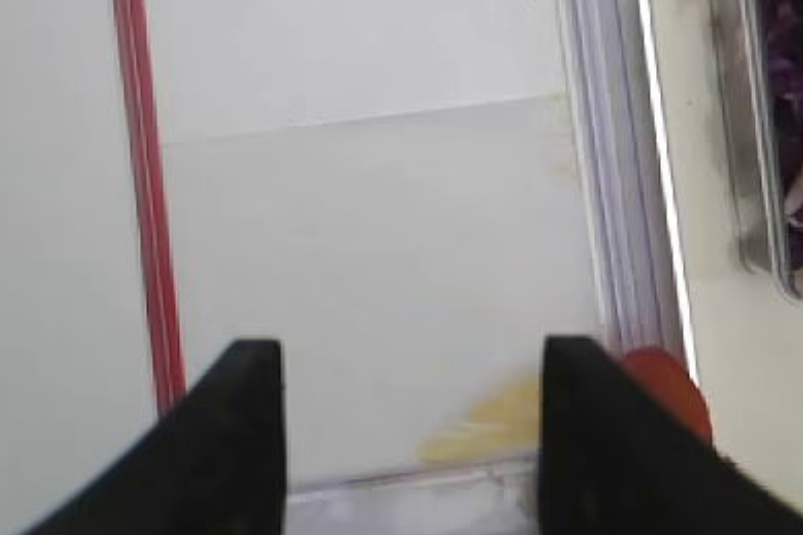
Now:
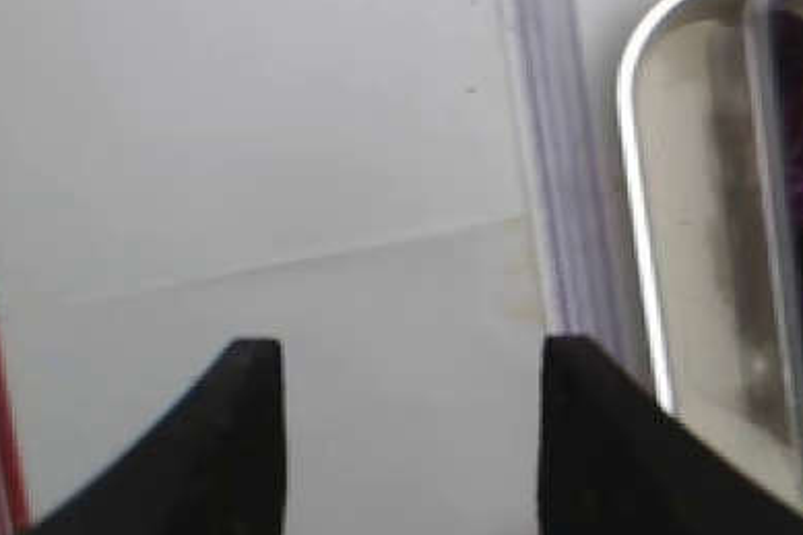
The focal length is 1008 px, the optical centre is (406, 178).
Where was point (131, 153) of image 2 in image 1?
[266, 31]
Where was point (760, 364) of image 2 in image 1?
[747, 212]
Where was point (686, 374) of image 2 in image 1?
[691, 224]
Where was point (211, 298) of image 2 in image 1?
[321, 145]
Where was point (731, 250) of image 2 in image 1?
[724, 127]
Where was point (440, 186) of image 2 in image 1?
[500, 68]
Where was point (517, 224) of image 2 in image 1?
[558, 100]
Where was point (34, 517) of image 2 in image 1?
[174, 311]
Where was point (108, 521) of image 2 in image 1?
on the gripper
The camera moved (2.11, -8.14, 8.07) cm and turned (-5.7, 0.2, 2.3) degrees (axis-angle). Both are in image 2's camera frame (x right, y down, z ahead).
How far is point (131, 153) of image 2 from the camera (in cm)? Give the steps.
Match in image 1: (266, 31)
Lens distortion: small
Corrected for the turn = (266, 31) rotated by (5.7, -0.2, -2.3) degrees = (252, -67)
Disparity in y = -67 − 153 = -220 px
Pixels from centre = -67 − 178 = -245 px
Depth = (focal length × move down − pixels from centre × move ahead) ÷ disparity = (1008 × (-8.14) − (-245) × 8.07) ÷ (-220) = (-8205.12 − (-1977.15)) ÷ (-220) = -6227.97 ÷ (-220) = 28.3 cm
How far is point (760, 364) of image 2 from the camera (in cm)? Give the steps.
Match in image 1: (747, 212)
Lens distortion: small
Corrected for the turn = (747, 212) rotated by (5.7, -0.2, -2.3) degrees = (743, 98)
Disparity in y = 98 − 364 = -266 px
Pixels from centre = 98 − 178 = -80 px
Depth = (focal length × move down − pixels from centre × move ahead) ÷ disparity = (1008 × (-8.14) − (-80) × 8.07) ÷ (-266) = (-8205.12 − (-645.6)) ÷ (-266) = -7559.52 ÷ (-266) = 28.4 cm
